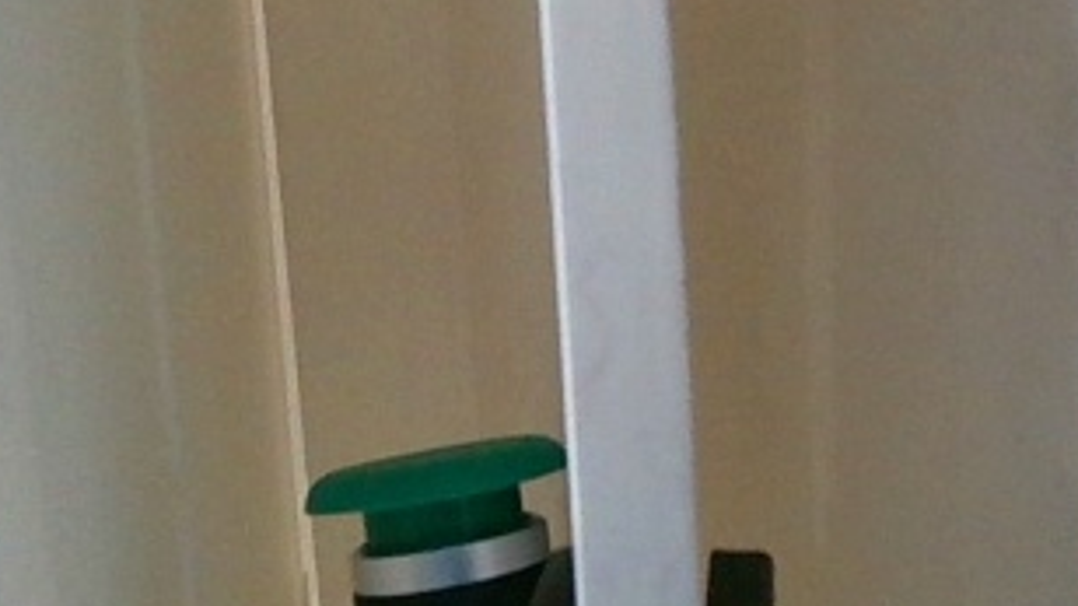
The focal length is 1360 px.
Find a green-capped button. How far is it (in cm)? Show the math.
Pixel: (439, 499)
Edge pixels: (430, 453), (447, 543)
Apparent size = √((447 − 430)² + (543 − 453)²) = 92 px
Actual size ≈ 1.3 cm
Depth = focal length × actual size ÷ apparent size = 1360 × 1.3 ÷ 92 = 19.2 cm
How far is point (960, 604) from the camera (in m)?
0.225
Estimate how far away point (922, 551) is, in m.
0.242
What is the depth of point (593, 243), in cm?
12.9
